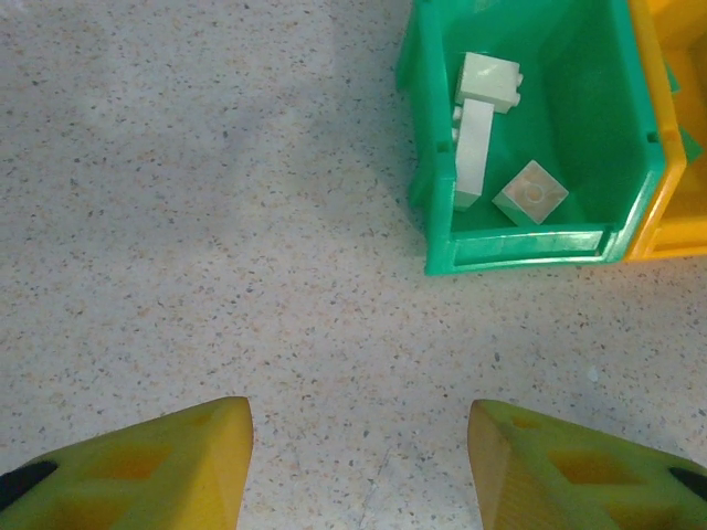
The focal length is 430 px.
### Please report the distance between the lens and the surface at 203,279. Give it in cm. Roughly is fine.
Around 27 centimetres.

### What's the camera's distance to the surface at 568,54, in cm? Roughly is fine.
It's about 28 centimetres away.

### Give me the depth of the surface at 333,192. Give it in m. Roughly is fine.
0.29 metres.

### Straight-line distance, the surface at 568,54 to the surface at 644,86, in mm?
About 71 millimetres.

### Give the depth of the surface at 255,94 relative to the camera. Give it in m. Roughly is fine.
0.30 metres.

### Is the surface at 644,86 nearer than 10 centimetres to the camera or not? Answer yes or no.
no

